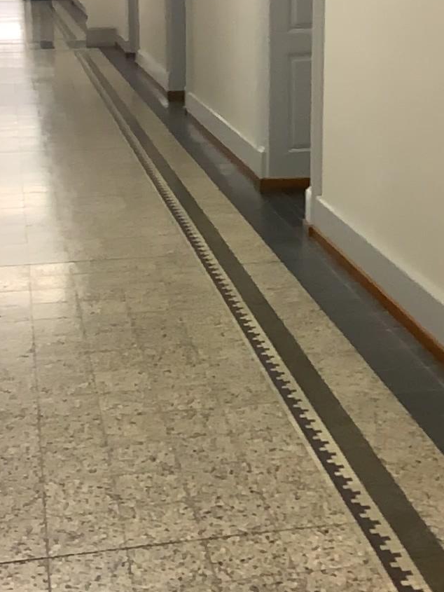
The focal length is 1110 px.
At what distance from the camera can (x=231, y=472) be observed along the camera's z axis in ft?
10.9

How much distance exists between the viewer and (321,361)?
4.11m

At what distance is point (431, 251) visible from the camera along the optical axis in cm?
435

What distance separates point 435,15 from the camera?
4023mm

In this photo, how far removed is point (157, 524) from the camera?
3.05 meters

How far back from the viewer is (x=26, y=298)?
4.81 meters

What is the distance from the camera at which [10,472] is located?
332cm

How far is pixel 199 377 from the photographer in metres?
4.00

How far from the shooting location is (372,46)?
4702 millimetres
